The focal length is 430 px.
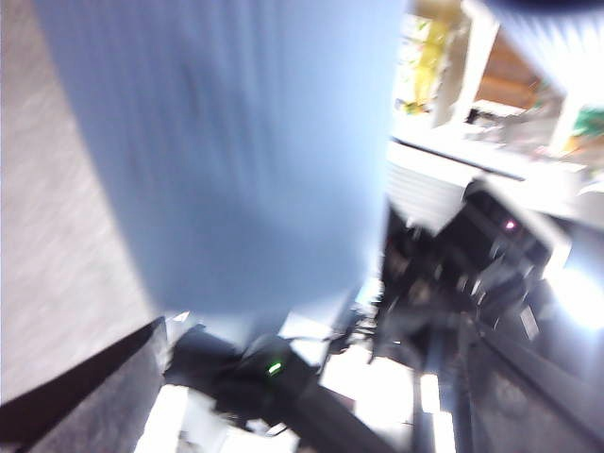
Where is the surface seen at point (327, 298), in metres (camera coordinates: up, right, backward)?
(-0.026, 0.005, -0.154)

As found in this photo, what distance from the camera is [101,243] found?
29.2 cm

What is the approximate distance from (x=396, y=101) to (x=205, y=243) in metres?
0.071

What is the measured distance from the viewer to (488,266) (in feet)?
0.981

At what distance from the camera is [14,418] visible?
75 millimetres

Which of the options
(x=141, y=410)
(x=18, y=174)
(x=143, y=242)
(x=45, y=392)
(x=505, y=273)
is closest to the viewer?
(x=45, y=392)

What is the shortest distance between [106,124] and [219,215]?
3.8 cm

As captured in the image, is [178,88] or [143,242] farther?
[143,242]

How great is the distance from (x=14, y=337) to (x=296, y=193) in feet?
0.711

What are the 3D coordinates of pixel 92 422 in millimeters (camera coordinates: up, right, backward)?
(-40, -45, -87)

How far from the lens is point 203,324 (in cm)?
15.7

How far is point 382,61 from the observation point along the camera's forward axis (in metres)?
0.101

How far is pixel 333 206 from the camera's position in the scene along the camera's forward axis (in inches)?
5.01

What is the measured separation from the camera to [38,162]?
0.220 meters

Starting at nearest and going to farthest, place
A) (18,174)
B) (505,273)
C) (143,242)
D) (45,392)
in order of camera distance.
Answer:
(45,392) < (143,242) < (18,174) < (505,273)

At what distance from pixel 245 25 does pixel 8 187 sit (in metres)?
0.176

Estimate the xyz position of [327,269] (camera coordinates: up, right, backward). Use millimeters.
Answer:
(-15, 4, -145)

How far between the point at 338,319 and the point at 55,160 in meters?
0.177

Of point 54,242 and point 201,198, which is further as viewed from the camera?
point 54,242

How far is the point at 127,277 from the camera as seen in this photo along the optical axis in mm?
338

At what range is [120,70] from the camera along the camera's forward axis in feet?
0.339

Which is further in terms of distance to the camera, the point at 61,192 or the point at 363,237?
the point at 61,192
